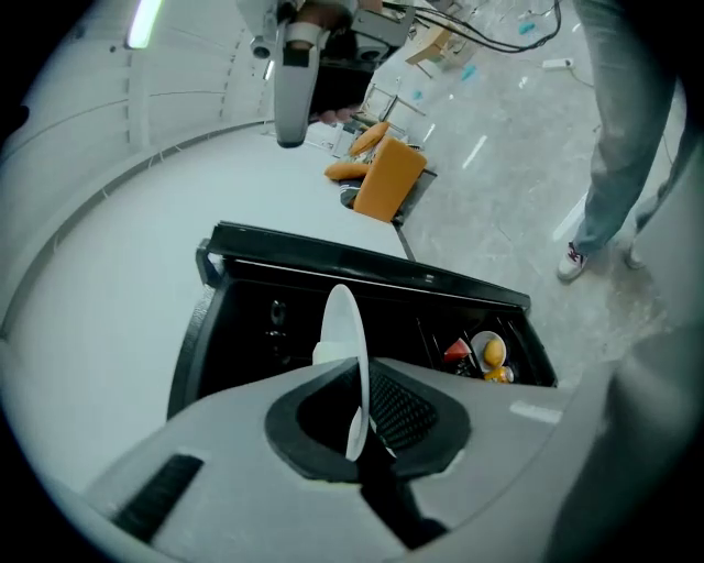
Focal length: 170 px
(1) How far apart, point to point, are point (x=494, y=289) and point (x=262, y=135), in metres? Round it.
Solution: Roughly 3.78 m
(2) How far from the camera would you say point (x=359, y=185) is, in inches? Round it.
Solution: Roughly 62 in
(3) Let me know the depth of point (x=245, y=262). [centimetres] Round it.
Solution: Roughly 20 cm
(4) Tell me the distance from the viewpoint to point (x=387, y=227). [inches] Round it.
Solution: Roughly 59 in
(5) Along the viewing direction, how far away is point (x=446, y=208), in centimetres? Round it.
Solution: Roughly 109 cm
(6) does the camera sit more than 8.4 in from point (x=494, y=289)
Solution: Yes
